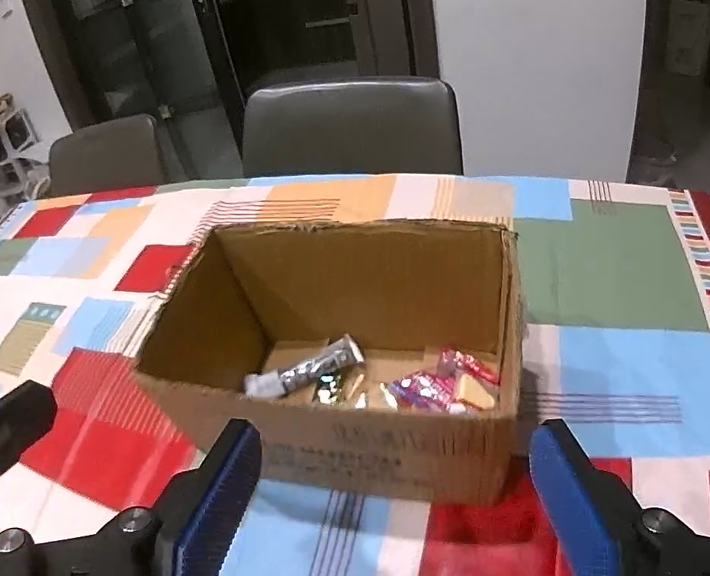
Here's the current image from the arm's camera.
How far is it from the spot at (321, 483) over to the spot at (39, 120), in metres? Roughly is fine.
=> 2.20 metres
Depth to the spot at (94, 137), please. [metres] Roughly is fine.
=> 0.85 metres
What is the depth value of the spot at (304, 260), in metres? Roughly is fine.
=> 0.37 metres
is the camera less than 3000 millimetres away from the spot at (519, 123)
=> Yes
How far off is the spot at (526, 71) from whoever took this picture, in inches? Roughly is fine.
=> 46 inches
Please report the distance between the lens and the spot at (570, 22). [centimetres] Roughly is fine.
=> 103 centimetres
